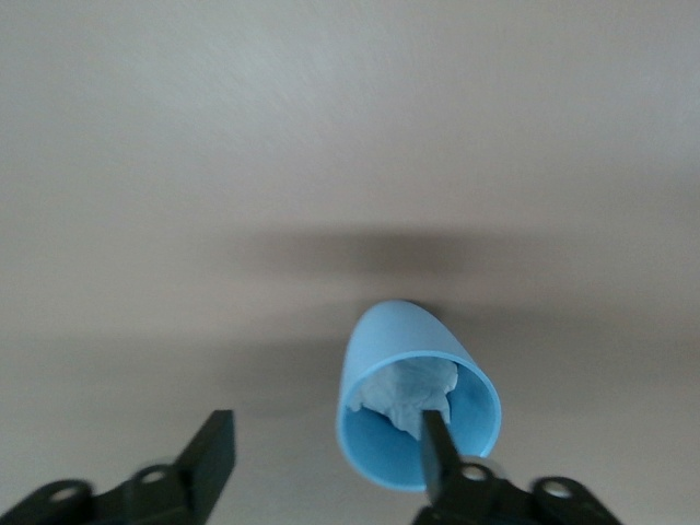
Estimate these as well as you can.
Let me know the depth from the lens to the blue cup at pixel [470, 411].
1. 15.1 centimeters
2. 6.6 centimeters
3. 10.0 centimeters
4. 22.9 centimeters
4
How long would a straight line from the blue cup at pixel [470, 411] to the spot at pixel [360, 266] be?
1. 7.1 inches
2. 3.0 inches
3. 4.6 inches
3
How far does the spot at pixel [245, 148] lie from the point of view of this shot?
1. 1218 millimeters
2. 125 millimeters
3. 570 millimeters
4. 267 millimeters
4
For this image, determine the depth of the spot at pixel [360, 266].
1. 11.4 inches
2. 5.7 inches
1
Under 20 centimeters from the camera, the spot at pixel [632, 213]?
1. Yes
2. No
2
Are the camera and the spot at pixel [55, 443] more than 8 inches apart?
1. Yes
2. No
1
